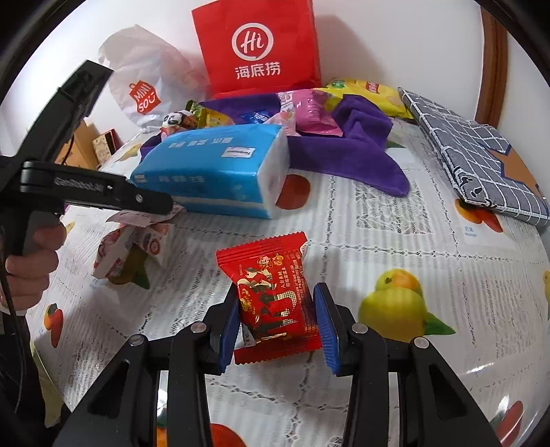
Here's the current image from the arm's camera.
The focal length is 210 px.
What's the range from the camera to the point at <262, 281> in inches? A rough figure will do. Write numbers in words.
=> four inches
How far off is the point at <202, 264> from whoever took this picture in inches? A rough figure will do. Write numbers in words.
=> seven inches
What depth does the camera see the point at <212, 284> at in inches? A rough figure will do. Write numbers in words.
=> six inches
Estimate how far from the lens the point at <418, 302> is. Answer in inches. A rough figure will do. Write numbers in words.
=> five inches
How far from the camera would you say the point at <149, 173> is in inches? A rough figure will do. Write numbers in words.
=> seven inches
So how far away from us is the point at <274, 197> in this picture in inches? A rough figure will do. Write numbers in words.
=> eight inches
Checking: how far is the point at <137, 177> from my camera right now in inches? A rough figure will do. Write numbers in words.
=> seven inches
